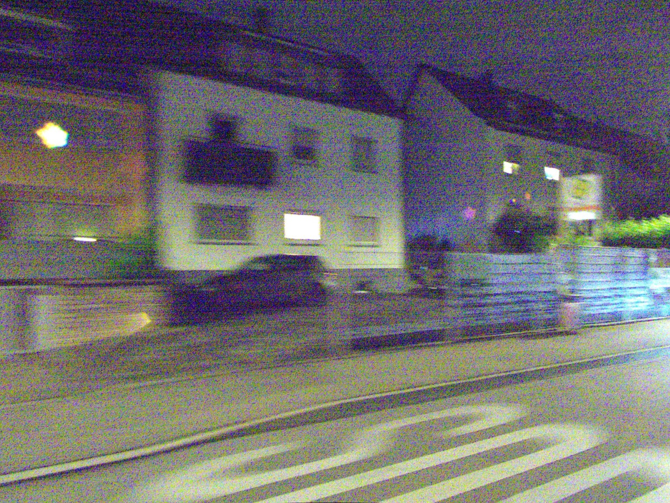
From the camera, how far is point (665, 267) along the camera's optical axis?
12.1 m

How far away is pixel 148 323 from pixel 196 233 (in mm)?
5759

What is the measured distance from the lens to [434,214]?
74.9 ft

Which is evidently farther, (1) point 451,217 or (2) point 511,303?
(1) point 451,217

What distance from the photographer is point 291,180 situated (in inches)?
588

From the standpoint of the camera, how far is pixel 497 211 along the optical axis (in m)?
20.0

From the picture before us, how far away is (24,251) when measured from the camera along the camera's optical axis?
11.7 metres

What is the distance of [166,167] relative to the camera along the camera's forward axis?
1291 cm

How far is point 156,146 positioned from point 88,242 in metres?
3.47

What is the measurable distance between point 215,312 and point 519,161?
57.8 feet

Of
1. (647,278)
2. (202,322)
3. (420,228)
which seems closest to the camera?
(202,322)

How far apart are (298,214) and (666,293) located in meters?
11.7

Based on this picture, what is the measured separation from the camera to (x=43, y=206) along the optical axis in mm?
12958

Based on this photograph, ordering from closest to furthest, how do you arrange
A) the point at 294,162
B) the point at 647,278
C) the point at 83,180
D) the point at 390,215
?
the point at 647,278, the point at 83,180, the point at 294,162, the point at 390,215

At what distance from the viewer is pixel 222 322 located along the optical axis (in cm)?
844

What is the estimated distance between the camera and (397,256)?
17109mm

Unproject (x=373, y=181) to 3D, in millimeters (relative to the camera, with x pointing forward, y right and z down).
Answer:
(16695, 1558, -2713)

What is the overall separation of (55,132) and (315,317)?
9764 millimetres

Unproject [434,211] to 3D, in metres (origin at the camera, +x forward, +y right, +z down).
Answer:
(22.84, 5.52, -2.10)

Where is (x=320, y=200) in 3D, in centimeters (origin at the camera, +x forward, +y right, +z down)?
(1546, -55, -183)

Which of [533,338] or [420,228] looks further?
[420,228]

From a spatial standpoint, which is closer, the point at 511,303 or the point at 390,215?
the point at 511,303

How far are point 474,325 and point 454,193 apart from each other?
14092mm
